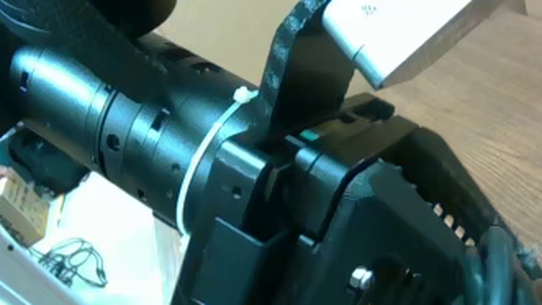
**Question:** Distance of pixel [403, 69] from the lens?
**Answer:** 13.8 cm

**Question:** Pixel [13, 43] is how far from the camera?
**Answer:** 19.5 cm

**Question:** Work out how far pixel [303, 118] is from pixel [500, 51].
**Answer:** 92.0 cm

